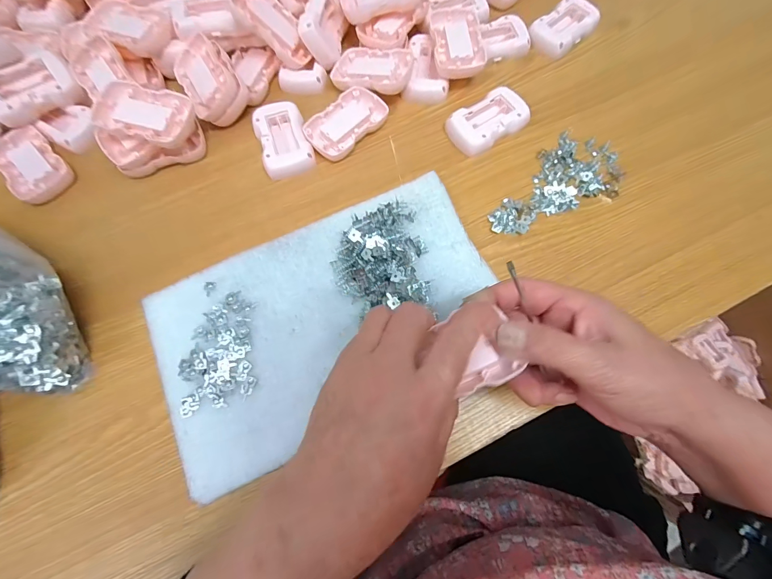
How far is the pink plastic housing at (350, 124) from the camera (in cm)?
36.9
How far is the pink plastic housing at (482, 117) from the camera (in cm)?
37.1
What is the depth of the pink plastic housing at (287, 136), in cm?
36.2
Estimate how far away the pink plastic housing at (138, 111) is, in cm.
33.9
